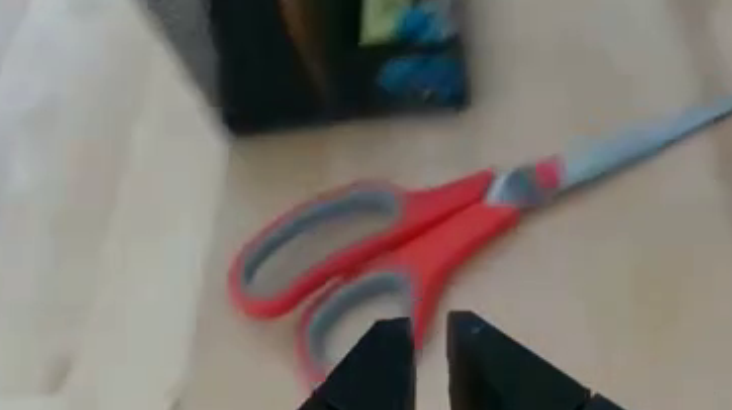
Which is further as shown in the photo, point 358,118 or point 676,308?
point 358,118

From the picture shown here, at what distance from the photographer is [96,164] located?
299 mm

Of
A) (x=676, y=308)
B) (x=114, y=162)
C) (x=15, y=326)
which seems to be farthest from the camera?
(x=114, y=162)

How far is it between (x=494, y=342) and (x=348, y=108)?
19.2 centimetres

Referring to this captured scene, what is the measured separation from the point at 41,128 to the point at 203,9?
0.14m

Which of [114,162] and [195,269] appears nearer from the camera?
[195,269]

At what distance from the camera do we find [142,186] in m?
0.28

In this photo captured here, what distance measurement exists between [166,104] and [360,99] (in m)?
0.10

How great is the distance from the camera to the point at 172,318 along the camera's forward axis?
246mm

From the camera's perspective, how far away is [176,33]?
0.24 m

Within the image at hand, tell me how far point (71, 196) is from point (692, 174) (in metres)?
0.25

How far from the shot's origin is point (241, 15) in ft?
0.77

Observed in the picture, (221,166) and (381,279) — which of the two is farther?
(221,166)

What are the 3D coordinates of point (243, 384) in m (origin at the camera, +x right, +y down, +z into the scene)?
(-0.042, 0.062, 0.225)

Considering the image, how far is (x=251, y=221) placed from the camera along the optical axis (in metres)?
0.26

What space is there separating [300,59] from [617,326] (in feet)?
0.49

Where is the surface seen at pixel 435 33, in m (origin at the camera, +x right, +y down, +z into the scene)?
(0.029, -0.072, 0.278)

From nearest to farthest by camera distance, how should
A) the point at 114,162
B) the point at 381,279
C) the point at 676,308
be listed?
the point at 676,308
the point at 381,279
the point at 114,162

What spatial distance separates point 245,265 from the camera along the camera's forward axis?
24.9 centimetres

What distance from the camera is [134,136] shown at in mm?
302

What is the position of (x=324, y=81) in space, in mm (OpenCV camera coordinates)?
(-17, -49, 264)

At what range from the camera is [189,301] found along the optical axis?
0.25 metres

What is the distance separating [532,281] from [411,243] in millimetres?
44
